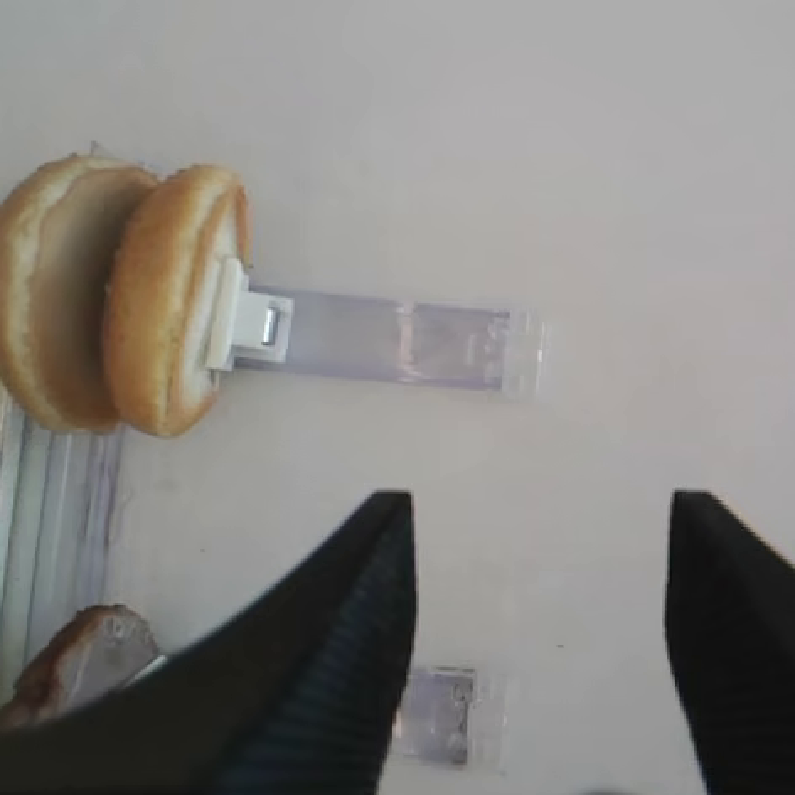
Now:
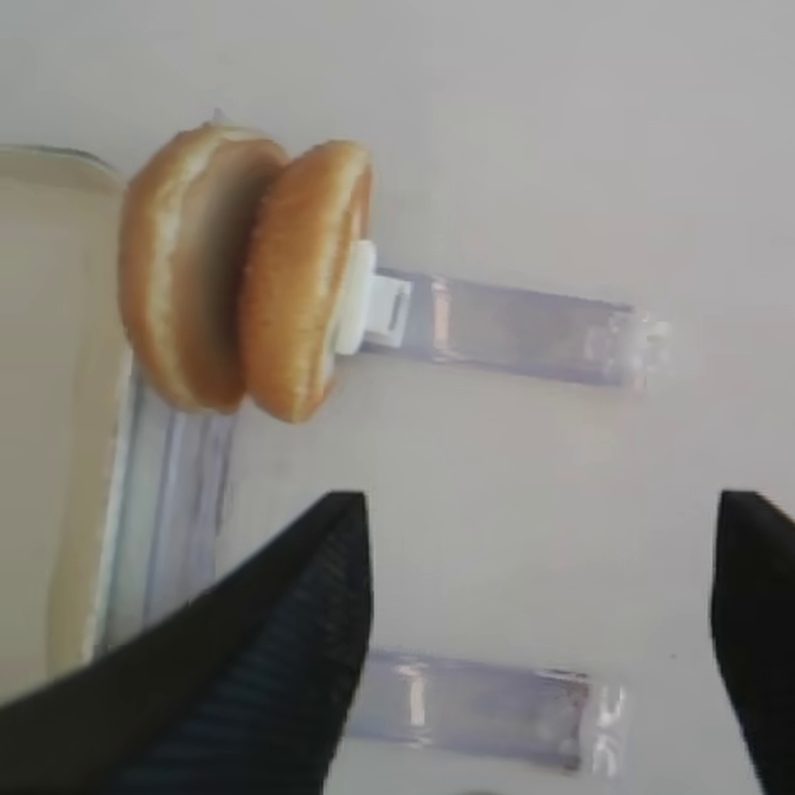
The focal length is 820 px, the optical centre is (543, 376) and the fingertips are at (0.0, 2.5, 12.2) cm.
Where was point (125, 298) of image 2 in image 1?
out of view
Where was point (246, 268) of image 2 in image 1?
[107, 288]
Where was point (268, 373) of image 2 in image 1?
[128, 387]
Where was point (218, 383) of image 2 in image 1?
[83, 401]
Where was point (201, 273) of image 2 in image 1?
[63, 295]
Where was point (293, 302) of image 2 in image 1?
[150, 317]
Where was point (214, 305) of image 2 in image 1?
[79, 326]
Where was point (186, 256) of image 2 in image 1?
[45, 278]
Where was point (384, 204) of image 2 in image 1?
[266, 227]
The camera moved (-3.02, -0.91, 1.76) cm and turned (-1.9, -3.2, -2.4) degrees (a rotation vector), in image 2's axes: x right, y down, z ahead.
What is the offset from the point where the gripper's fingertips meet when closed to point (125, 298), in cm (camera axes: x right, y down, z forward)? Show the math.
In image 1: out of view, so can't triangulate
Depth by eye ≈ 23.0 cm
Right of the camera = (x - centre x) × depth / focal length = (125 - 543) × 23.0 / 820 = -11.7 cm
Down from the camera = (y - centre y) × depth / focal length = (298 - 376) × 23.0 / 820 = -2.2 cm
Offset = (right, down, depth) - fingertips = (-11.7, -2.2, 23.0) - (0.0, 2.5, 12.2) = (-11.7, -4.7, 10.8) cm
Would closing now pinch that exact spot? no
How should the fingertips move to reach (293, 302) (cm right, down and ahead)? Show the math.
In image 1: (150, 317)
Lens distortion: small
With the camera's turn undone = (150, 317) rotated by (1.9, 3.2, 2.4) degrees = (207, 276)
Shift in x = 207 - 293 = -86 px
Pixels from centre = 207 - 543 = -336 px
Depth = (focal length × move right - pixels from centre × move ahead) / shift = (820 × (-3.02) - (-336) × 1.76) / (-86) = (-2476.4 - (-591.36)) / (-86) = -1885.04 / (-86) = 21.9 cm
Right of the camera = (x - centre x) × depth / focal length = (293 - 543) × 21.9 / 820 = -6.7 cm
Down from the camera = (y - centre y) × depth / focal length = (302 - 376) × 21.9 / 820 = -2.0 cm
Offset = (right, down, depth) - fingertips = (-6.7, -2.0, 21.9) - (0.0, 2.5, 12.2) = (-6.7, -4.5, 9.7) cm
Would closing now pinch that exact spot? no
